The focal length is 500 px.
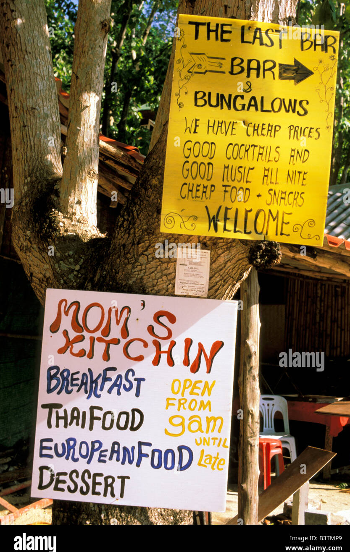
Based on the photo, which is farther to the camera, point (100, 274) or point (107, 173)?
point (107, 173)

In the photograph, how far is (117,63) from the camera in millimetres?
9192

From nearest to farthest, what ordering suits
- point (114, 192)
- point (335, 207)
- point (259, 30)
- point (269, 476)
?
point (259, 30) < point (114, 192) < point (269, 476) < point (335, 207)

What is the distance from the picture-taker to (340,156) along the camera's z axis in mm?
14677

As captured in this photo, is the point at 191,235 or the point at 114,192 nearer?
the point at 191,235

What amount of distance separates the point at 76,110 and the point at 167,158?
87cm

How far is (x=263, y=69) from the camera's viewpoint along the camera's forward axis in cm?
218

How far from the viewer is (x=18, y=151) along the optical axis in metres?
2.73

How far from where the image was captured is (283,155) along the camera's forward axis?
7.08ft

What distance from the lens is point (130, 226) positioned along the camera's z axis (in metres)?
2.32

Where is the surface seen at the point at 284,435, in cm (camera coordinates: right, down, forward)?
(136, 198, 617)

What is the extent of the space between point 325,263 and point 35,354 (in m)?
3.34

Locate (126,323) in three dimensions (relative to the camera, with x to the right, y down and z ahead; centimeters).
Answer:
(-22, 22, 229)

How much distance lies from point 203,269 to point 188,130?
0.61 metres

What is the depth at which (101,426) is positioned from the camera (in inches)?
89.6

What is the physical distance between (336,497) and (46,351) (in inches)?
195

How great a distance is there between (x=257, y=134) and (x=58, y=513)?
1.97 m

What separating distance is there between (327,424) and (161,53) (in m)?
6.91

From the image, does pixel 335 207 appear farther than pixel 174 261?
Yes

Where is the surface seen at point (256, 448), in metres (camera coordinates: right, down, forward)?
(0.67, 1.42, 4.09)

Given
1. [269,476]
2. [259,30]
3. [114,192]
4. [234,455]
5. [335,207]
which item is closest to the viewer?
[259,30]

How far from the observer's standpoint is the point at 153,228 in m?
2.24

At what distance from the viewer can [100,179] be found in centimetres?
491
